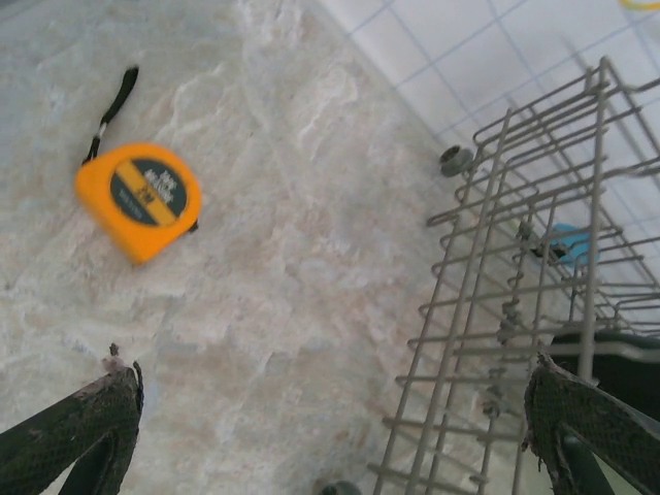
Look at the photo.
Of the pair the marbled table located at (290, 259) and the small orange tape measure located at (139, 202), the one farther out is the marbled table.
The estimated depth of the spot at pixel (193, 463) from the camera is 0.223 meters.
The straight-line distance between the small orange tape measure located at (139, 202) and the marbled table located at (290, 259) is 0.111 meters.
Taking depth into account, the spot at pixel (193, 463) and the spot at pixel (105, 43) are 0.258 meters apart.
Ranking the spot at pixel (625, 170) and the spot at pixel (44, 177) by depth, the farther comes out as the spot at pixel (625, 170).
Looking through the camera, the spot at pixel (507, 187) is about 0.460 meters away.
From the viewpoint of this photo, the spot at pixel (105, 43) is 0.251 meters away.
Ranking the spot at pixel (450, 272) and the spot at pixel (317, 168) by depth, the farther comes out as the spot at pixel (450, 272).
